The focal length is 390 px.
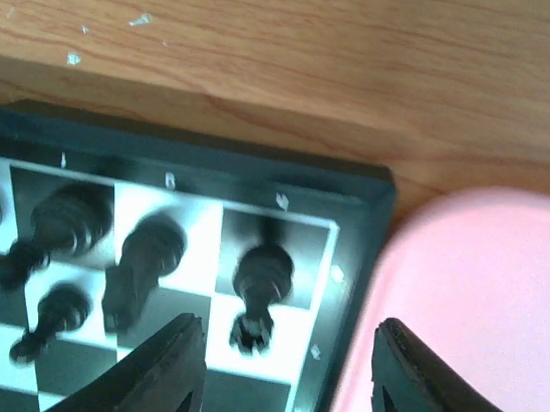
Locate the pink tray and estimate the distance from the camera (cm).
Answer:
(498,299), 13.0 cm

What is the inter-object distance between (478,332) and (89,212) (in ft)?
0.439

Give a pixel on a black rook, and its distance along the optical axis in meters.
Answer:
(263, 285), 0.111 meters

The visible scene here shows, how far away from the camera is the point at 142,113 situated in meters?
0.121

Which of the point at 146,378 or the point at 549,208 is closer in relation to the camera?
the point at 146,378

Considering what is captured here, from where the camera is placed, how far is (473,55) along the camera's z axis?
4.05 inches

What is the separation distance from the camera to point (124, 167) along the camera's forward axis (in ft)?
0.362

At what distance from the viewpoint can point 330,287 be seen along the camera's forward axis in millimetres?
119

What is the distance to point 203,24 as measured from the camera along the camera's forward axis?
0.355ft

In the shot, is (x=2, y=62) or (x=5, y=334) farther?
(x=5, y=334)

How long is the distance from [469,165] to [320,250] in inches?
2.02

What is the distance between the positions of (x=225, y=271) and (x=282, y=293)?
1.9 centimetres

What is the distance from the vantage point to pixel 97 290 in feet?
0.426

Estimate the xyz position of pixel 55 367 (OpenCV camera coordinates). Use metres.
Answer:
(-0.081, 0.060, 0.147)

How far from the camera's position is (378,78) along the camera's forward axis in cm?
10.8

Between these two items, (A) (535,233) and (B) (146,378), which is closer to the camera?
(B) (146,378)

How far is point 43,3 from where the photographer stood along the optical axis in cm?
11.1

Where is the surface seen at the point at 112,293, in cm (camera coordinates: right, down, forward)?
(-3.9, 2.1, 9.7)

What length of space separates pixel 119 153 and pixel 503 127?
0.355ft
